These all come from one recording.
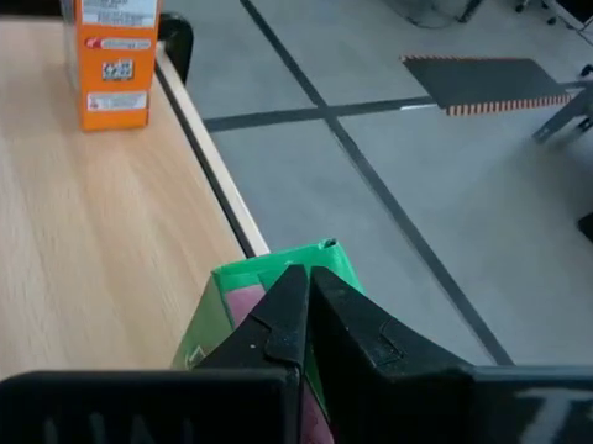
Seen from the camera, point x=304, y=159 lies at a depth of 1581 mm.
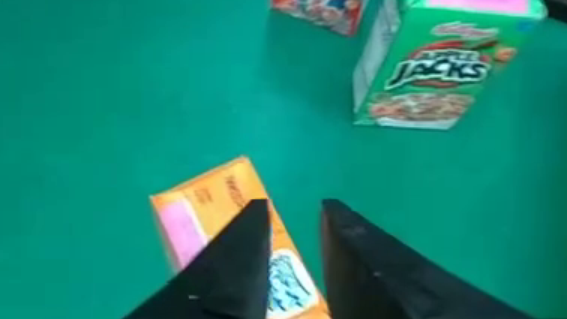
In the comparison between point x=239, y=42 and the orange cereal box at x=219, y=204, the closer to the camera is the orange cereal box at x=219, y=204.
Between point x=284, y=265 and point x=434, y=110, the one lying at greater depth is point x=434, y=110.
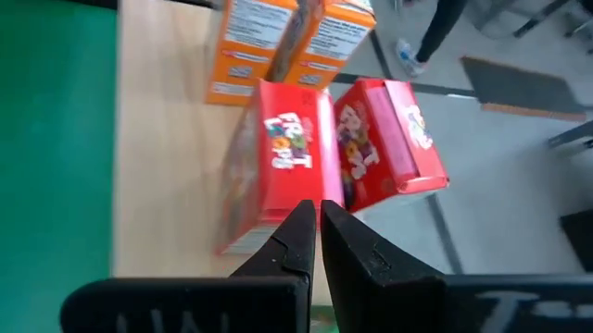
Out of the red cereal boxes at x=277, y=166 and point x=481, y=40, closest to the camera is the red cereal boxes at x=277, y=166.
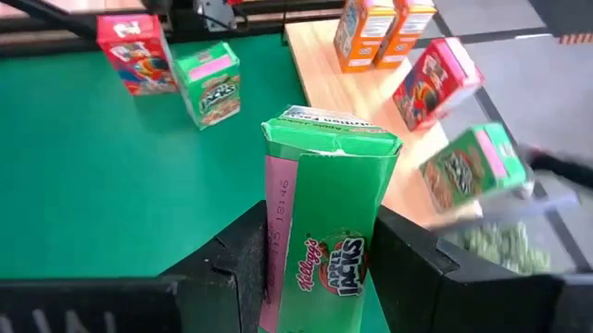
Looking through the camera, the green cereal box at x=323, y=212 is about 81 mm away.
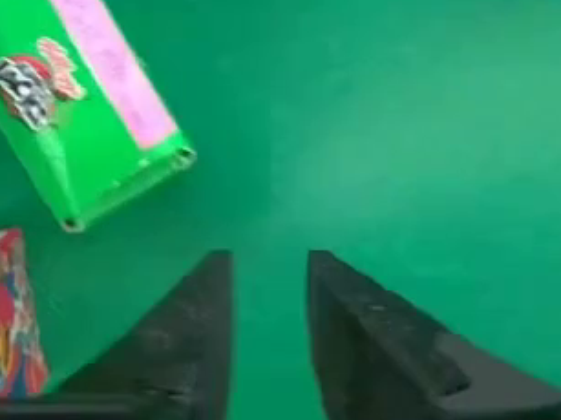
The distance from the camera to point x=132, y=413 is 35 mm.
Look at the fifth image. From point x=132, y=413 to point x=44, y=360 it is 266 mm.
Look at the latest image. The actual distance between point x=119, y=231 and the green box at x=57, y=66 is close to 142 mm.
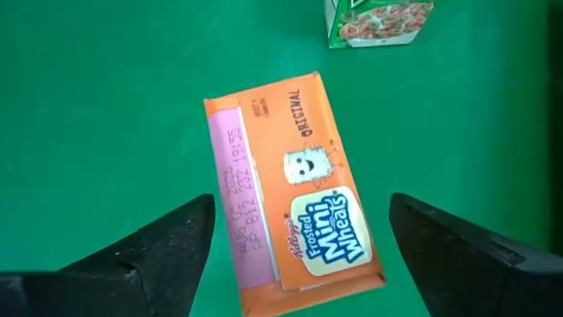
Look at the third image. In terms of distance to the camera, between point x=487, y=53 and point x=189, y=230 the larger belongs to point x=487, y=53.
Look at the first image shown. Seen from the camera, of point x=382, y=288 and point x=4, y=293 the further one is point x=382, y=288.
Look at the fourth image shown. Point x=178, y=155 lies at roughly 450 mm from the camera.
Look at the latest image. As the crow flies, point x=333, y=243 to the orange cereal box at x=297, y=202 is 15 mm.
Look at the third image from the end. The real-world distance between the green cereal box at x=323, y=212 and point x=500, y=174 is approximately 313 mm.
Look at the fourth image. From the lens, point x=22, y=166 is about 414 mm away.
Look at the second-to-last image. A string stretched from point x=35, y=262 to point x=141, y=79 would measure 152 mm.
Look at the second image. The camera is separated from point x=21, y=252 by 285 mm.
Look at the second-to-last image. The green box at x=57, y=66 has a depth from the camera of 140 mm.
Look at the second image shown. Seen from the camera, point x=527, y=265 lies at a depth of 324 mm.
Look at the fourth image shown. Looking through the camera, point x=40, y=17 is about 426 mm away.
